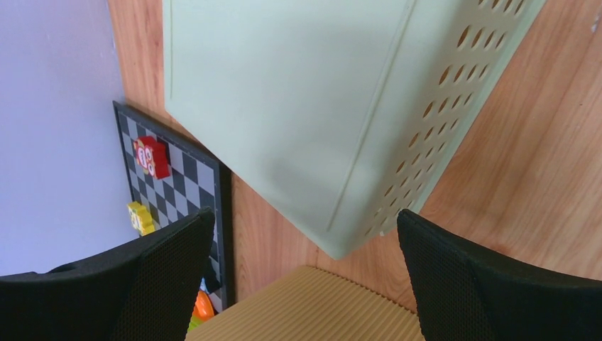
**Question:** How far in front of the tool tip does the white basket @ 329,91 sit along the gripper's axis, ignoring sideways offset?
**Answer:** 1.2 in

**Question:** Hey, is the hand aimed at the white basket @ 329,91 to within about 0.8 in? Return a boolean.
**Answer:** False

